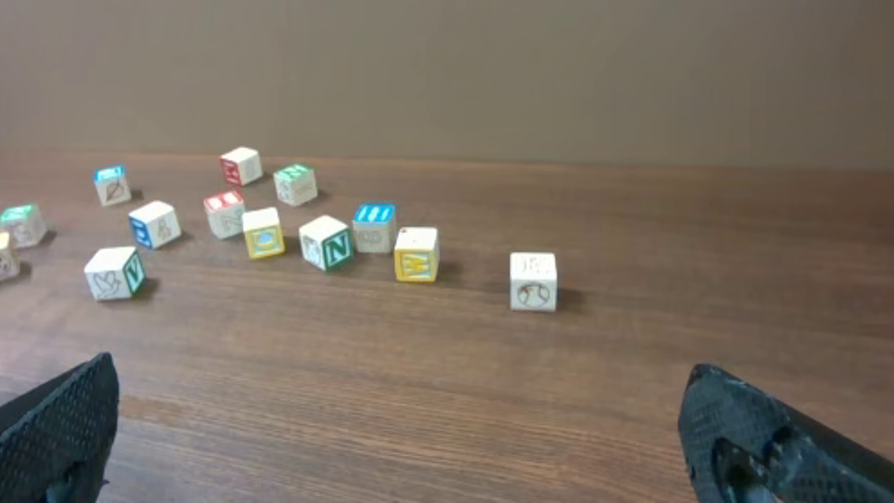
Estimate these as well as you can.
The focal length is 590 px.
The real width of the pale cube near (532, 265) is roughly 0.030 metres.
